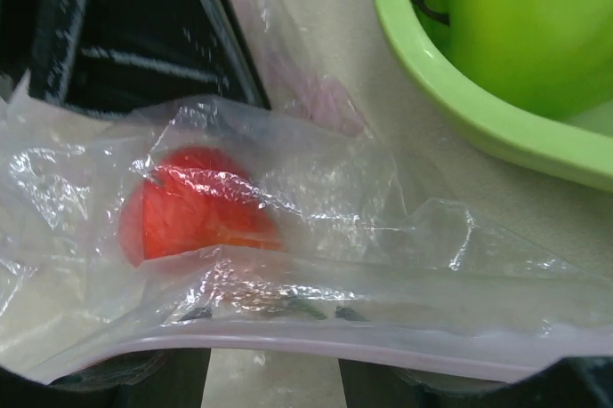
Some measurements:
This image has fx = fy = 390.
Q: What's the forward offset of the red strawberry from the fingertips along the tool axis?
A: Around 0.047 meters forward.
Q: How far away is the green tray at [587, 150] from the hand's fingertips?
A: Estimated at 0.107 meters.
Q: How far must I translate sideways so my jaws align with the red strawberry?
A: 0.033 meters to the left, roughly.
